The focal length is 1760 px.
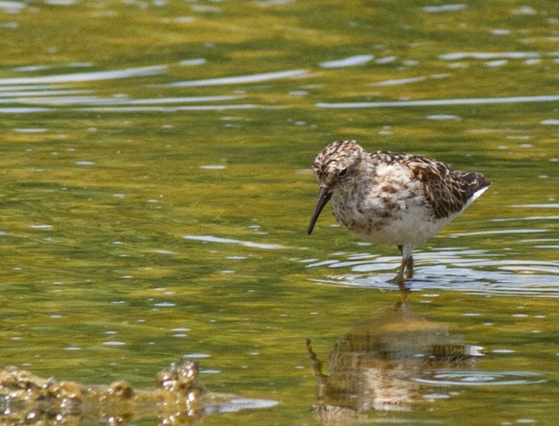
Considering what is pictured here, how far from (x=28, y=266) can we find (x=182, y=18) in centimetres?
1324

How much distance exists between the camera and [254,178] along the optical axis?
60.1 ft

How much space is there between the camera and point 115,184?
1788 cm

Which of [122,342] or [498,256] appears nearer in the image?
[122,342]

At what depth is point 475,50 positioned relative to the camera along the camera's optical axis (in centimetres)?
2506

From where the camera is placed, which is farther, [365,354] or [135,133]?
[135,133]

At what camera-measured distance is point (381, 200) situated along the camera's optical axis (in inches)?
562

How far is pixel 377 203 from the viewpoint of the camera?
14.3 m

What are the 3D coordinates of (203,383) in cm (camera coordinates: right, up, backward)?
(-49, -110, -1133)

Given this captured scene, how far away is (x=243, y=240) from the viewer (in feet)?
51.9

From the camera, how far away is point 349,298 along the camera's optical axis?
1412cm

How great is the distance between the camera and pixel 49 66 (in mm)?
24180

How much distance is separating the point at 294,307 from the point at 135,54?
12.1m

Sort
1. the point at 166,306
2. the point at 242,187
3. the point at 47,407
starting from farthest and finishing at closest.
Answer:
the point at 242,187 → the point at 166,306 → the point at 47,407

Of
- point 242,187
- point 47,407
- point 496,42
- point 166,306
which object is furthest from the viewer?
point 496,42

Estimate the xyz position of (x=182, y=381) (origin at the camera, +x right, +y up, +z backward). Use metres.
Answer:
(-0.60, -1.04, -10.93)

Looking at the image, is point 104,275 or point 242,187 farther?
point 242,187

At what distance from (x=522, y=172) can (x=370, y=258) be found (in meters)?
3.28

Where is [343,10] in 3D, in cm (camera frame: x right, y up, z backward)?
(101, 322, -2792)

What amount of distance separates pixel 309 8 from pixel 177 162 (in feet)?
31.4

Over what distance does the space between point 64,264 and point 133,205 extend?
2.22 meters

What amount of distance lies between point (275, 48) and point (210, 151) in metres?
6.14

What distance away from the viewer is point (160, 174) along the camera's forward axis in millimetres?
18408
